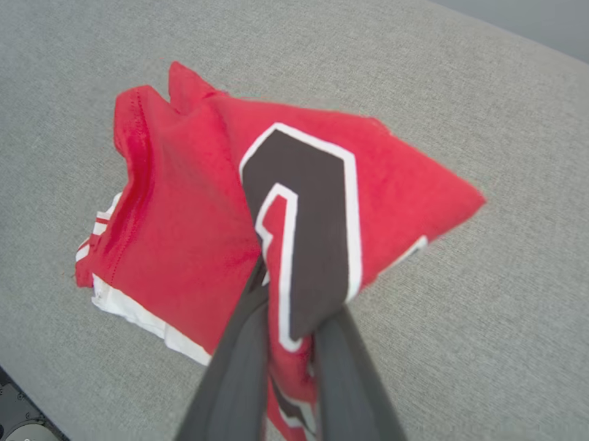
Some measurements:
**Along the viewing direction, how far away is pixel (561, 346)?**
~19.4 centimetres

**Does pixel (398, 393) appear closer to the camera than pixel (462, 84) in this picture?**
yes

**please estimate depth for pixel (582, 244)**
~21.3 centimetres

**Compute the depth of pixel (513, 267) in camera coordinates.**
~20.9 centimetres

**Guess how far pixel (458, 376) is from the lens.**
~19.1 centimetres

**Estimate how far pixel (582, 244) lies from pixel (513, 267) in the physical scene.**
~5.5 centimetres

